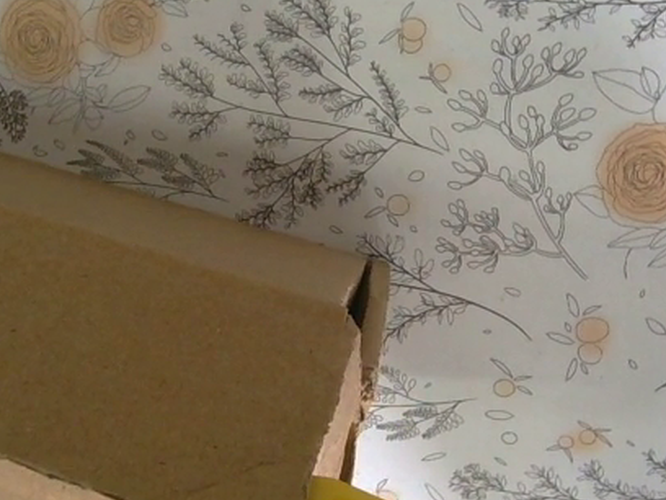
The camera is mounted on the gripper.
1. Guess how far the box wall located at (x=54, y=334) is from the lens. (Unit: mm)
Depth: 95 millimeters.
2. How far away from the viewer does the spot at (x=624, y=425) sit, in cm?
That's 27.0 centimeters.
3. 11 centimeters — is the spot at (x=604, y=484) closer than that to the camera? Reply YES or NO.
NO
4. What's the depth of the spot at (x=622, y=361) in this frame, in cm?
The depth is 26.6 centimeters.
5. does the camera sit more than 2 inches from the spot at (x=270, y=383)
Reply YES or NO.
YES
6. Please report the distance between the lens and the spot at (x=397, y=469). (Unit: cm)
Looks like 28.4 centimeters.
